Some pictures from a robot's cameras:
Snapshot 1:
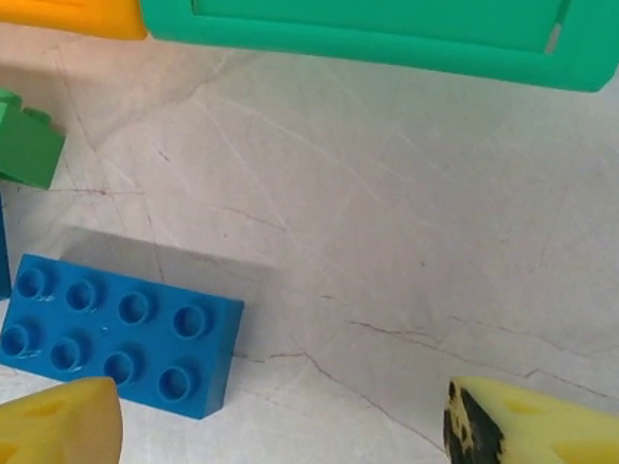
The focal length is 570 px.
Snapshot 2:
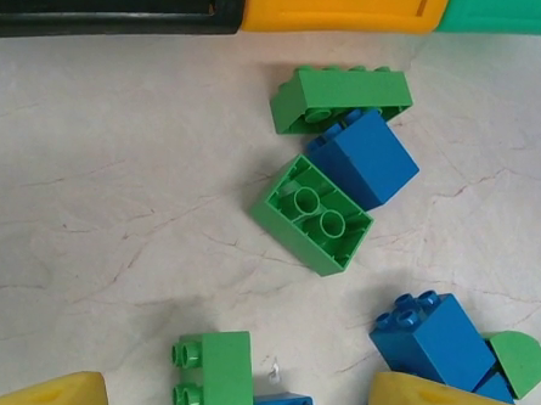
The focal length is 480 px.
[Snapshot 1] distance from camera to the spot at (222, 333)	15.2 cm.
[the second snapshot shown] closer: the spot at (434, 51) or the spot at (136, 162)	The spot at (136, 162).
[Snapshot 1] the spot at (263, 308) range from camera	16.9 cm.
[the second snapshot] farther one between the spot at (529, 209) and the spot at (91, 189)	The spot at (529, 209).
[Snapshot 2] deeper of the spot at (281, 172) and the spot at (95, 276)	The spot at (281, 172).
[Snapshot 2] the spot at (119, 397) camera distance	18.0 cm.
